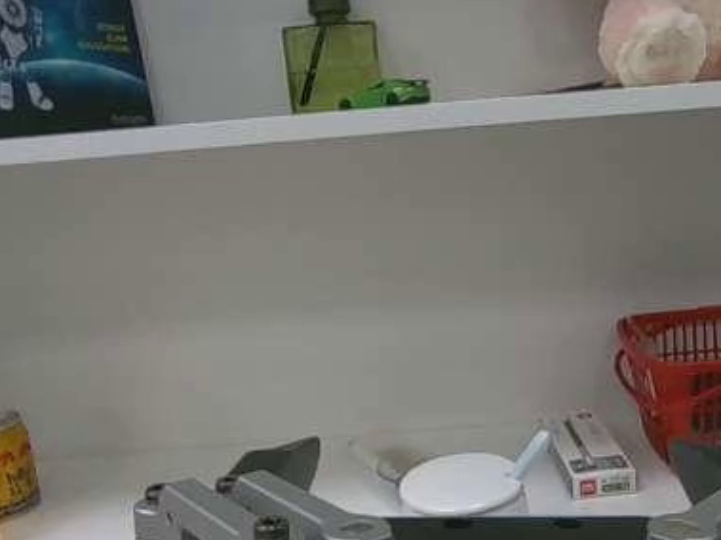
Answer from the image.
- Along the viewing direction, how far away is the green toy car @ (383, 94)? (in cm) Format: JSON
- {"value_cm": 57.4}
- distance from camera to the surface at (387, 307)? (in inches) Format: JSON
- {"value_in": 31.9}
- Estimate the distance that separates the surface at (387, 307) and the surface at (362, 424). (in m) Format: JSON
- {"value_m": 0.138}
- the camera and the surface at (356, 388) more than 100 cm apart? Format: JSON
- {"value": false}
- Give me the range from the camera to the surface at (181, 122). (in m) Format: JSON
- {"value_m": 0.692}
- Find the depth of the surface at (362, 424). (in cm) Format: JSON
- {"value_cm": 83.9}
